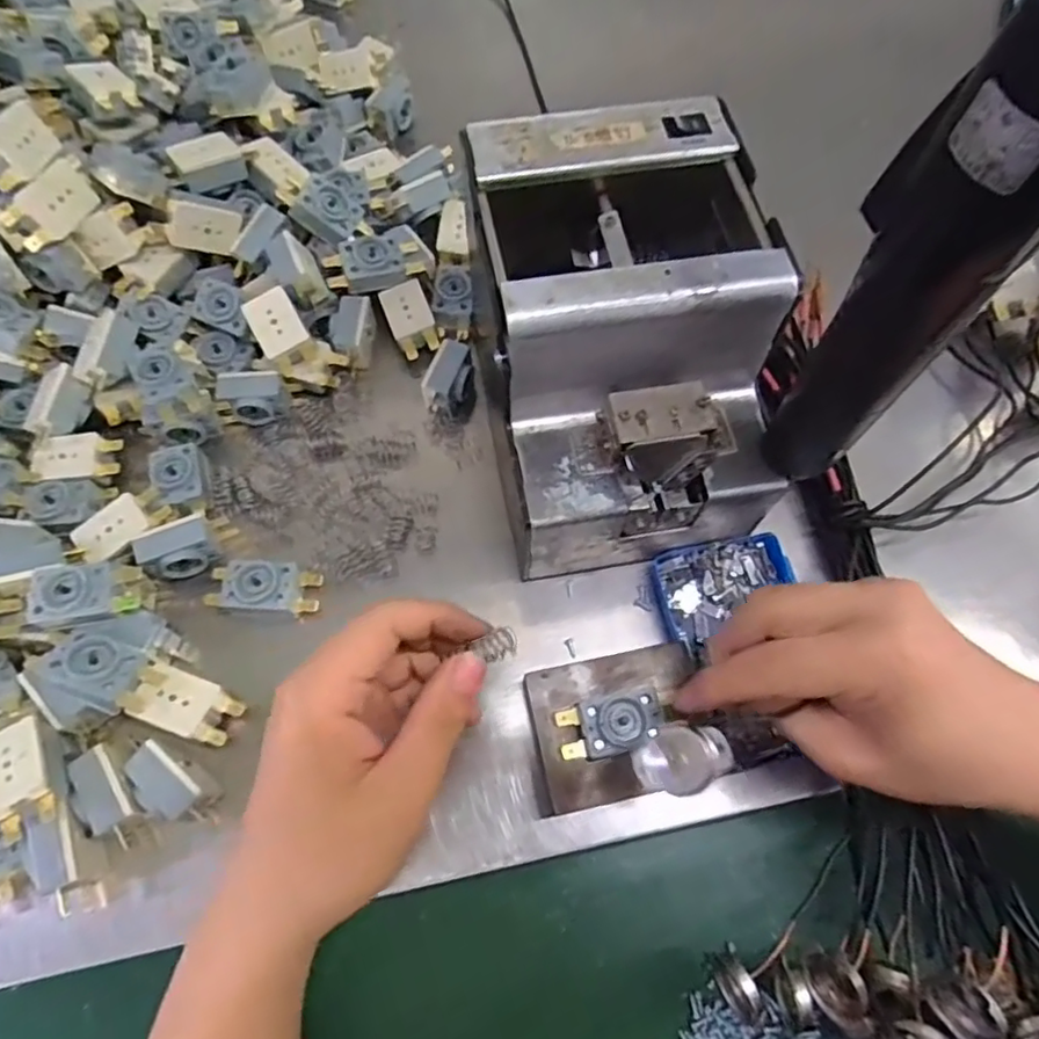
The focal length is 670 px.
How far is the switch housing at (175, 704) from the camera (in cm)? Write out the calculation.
Endpoints: (123, 693), (228, 736)
Real span ≈ 5.5 cm
Span in the image = √((228 - 123)² + (736 - 693)²) = 113 px
Depth = focal length × real span / span in the image = 670 × 5.5 / 113 = 32.6 cm
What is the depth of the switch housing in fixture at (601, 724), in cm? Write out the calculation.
Endpoints: (559, 749), (663, 719)
Real span ≈ 4.9 cm
Span in the image = √((663 - 559)² + (749 - 719)²) = 108 px
Depth = focal length × real span / span in the image = 670 × 4.9 / 108 = 30.4 cm
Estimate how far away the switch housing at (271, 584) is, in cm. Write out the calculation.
Endpoints: (212, 574), (323, 584)
Real span ≈ 5.9 cm
Span in the image = √((323 - 212)² + (584 - 574)²) = 111 px
Depth = focal length × real span / span in the image = 670 × 5.9 / 111 = 35.6 cm
